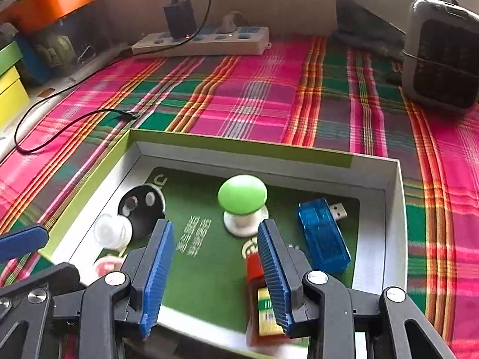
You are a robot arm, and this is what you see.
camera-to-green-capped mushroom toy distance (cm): 17.8
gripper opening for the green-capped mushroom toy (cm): 2.8
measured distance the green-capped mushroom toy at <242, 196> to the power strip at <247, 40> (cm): 30.9
